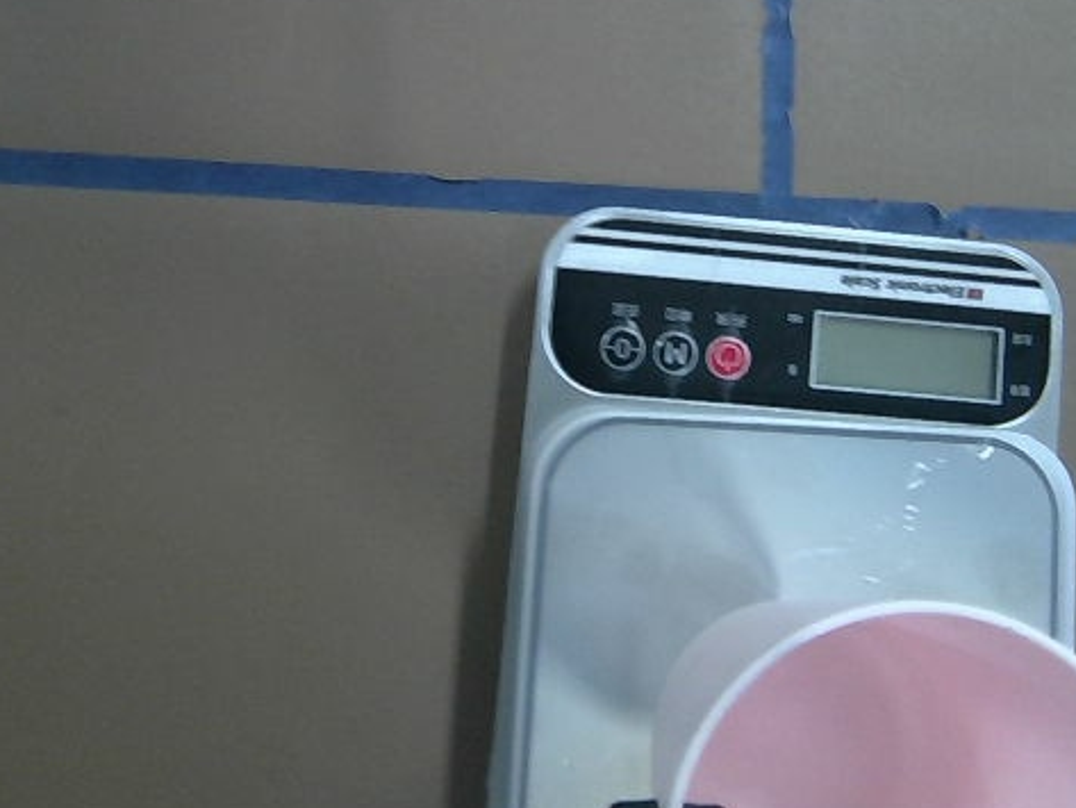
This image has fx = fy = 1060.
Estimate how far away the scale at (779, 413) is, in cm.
28.0
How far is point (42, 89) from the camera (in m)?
0.299
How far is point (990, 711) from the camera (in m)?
0.226
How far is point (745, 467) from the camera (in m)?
0.275
